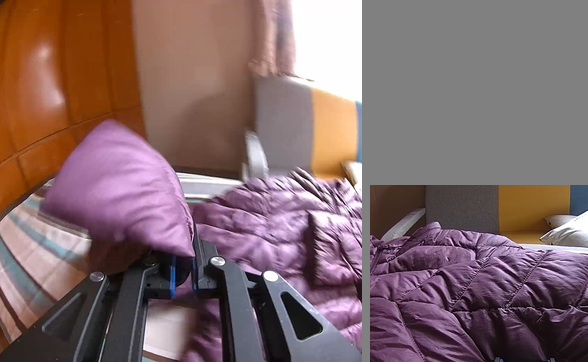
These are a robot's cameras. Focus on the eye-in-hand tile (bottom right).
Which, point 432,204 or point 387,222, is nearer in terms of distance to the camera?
point 432,204

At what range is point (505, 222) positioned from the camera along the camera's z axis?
917 mm

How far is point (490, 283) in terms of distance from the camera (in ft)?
0.501

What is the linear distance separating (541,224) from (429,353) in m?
0.931

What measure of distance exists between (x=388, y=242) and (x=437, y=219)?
65.8 cm

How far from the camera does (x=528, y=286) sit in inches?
5.53

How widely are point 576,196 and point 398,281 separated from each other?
990 millimetres

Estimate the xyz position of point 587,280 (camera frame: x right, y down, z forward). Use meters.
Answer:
(0.089, 0.002, 0.135)

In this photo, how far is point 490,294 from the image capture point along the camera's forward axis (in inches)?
5.61

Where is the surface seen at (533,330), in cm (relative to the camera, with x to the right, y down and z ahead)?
(3.7, 3.8, 11.6)

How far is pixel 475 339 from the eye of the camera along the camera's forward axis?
12.0 centimetres

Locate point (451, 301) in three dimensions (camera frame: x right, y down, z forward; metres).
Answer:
(-0.023, 0.022, 0.148)

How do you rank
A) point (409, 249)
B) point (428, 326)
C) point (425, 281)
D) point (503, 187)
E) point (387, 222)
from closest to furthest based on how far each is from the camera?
point (428, 326)
point (425, 281)
point (409, 249)
point (503, 187)
point (387, 222)

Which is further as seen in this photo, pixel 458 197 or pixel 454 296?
pixel 458 197

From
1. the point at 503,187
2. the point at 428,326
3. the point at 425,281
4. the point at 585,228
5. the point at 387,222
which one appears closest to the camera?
the point at 428,326

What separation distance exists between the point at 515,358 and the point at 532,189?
36.28 inches

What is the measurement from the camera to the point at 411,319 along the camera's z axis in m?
0.126

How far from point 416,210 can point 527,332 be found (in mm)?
906

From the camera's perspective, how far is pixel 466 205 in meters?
0.894

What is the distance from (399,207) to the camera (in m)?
1.213

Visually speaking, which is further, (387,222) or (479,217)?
(387,222)

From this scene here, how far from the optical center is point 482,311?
0.134 metres

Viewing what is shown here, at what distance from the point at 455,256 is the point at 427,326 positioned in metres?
0.117
